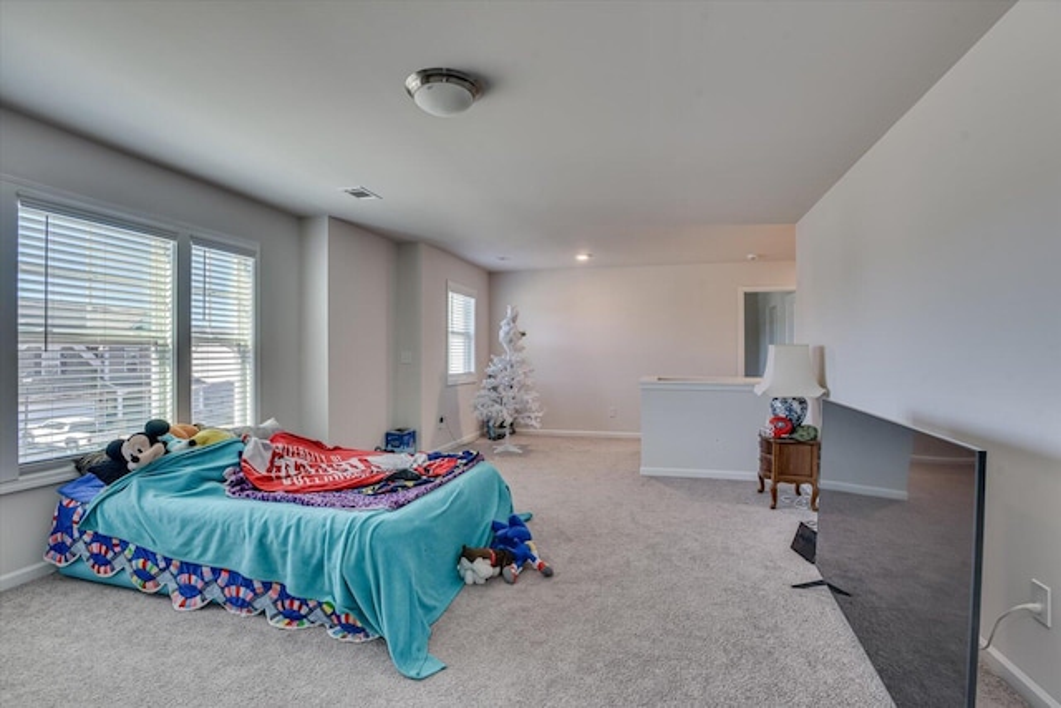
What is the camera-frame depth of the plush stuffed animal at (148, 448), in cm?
271.5
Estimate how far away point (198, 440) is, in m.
2.990
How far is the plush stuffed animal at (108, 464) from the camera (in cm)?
267.0
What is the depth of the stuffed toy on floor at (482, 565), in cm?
257.2
